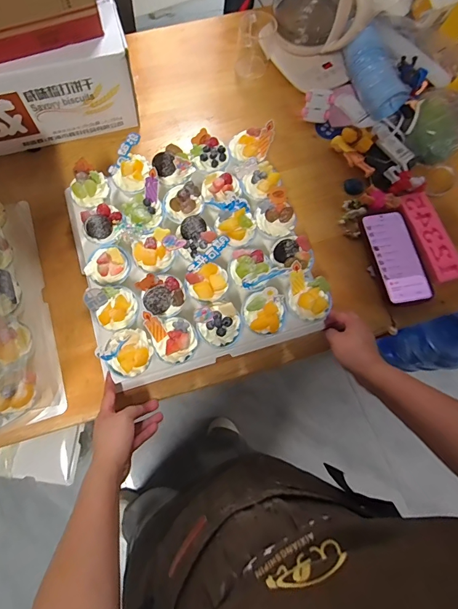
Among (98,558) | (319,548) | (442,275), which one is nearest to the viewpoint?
(319,548)

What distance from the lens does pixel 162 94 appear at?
2.336 feet

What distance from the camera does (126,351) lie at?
518 mm

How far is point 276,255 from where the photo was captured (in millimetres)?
589

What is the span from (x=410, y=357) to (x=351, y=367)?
30.79 inches

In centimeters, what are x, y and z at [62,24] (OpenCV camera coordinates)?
(-23.8, -40.3, 46.8)

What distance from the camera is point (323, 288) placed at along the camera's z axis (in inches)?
23.09

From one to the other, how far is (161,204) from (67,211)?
0.637ft

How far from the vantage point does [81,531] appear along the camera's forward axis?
38.9 cm

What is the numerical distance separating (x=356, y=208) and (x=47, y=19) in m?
0.580

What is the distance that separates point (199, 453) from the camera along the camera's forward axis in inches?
45.86

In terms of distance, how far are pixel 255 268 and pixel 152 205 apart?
0.192 m

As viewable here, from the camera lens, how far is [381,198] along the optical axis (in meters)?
0.679

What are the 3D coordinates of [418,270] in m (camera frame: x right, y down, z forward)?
(0.311, -0.064, 0.669)

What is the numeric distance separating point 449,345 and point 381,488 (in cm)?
50.5

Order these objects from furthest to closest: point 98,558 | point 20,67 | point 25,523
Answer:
point 25,523 → point 20,67 → point 98,558

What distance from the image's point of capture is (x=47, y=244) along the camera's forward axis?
625 mm

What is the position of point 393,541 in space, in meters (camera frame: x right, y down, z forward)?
(0.115, 0.166, 0.315)

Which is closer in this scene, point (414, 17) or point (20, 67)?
point (20, 67)

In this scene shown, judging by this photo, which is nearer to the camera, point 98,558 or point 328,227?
point 98,558

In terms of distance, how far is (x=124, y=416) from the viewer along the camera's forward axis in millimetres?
519

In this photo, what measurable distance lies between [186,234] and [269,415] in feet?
3.022

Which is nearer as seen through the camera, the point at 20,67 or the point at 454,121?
the point at 20,67
